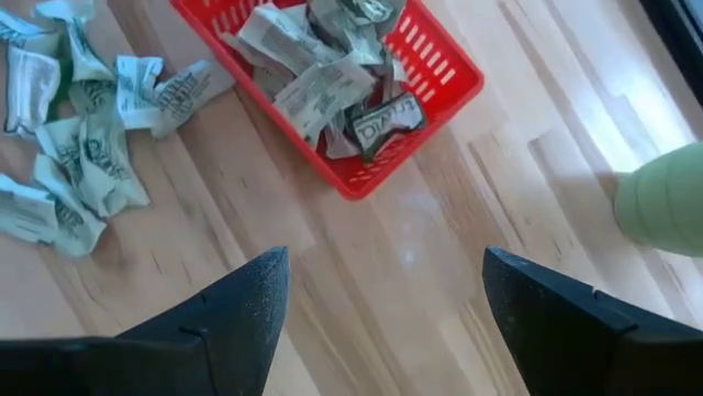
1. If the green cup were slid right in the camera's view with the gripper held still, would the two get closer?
no
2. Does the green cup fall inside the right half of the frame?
yes
